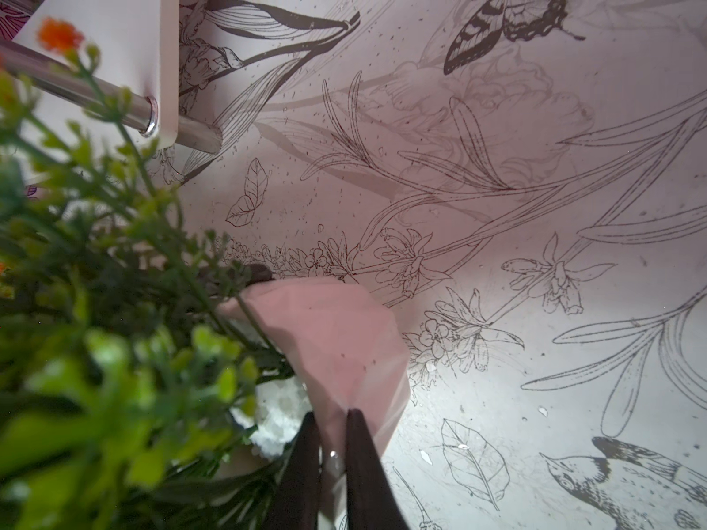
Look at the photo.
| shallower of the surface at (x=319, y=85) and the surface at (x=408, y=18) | the surface at (x=408, y=18) |
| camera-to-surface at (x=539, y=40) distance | 16.5 cm |
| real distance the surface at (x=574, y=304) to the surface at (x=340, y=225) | 14.6 cm |
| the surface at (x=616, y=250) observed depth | 15.4 cm |
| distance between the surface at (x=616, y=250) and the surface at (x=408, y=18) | 17.6 cm |
